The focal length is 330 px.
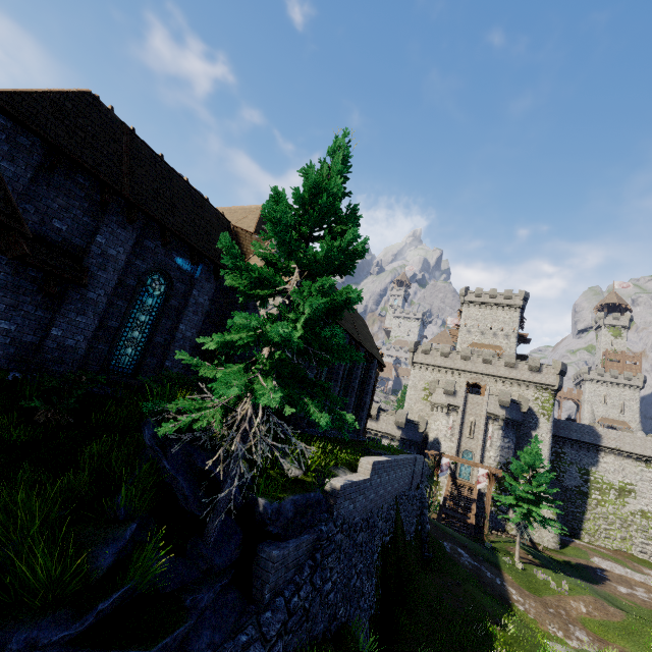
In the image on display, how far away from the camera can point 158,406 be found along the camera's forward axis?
6.12 meters

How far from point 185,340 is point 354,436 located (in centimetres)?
1398

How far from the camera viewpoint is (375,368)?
2494 cm

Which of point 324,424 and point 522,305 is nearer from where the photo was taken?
point 324,424

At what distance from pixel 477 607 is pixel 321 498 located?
51.3 feet

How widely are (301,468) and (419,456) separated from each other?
46.0 feet

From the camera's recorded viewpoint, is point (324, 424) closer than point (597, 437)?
Yes

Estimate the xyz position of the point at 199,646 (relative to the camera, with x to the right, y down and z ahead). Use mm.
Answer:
(-2097, 5298, 5391)

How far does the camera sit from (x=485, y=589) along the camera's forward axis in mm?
21359

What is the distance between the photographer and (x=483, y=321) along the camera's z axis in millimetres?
62031

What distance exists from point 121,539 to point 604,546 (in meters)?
61.0

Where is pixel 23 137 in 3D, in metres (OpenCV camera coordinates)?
(-7.47, -4.67, 8.06)

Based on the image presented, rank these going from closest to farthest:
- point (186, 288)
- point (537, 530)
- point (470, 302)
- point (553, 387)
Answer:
point (186, 288) → point (537, 530) → point (553, 387) → point (470, 302)

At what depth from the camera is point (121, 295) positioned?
10836mm

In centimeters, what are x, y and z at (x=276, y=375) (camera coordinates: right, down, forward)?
(-102, 102, 672)

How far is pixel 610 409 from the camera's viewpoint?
75.5 metres

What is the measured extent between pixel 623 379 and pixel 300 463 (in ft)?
316

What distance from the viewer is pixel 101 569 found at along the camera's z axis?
4.54 metres

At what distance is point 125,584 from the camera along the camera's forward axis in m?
4.53

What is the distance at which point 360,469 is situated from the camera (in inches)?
492

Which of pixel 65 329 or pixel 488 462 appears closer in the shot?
pixel 65 329

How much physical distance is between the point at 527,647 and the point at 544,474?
18.4 meters

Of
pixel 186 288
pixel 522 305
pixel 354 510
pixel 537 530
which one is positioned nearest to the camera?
pixel 354 510
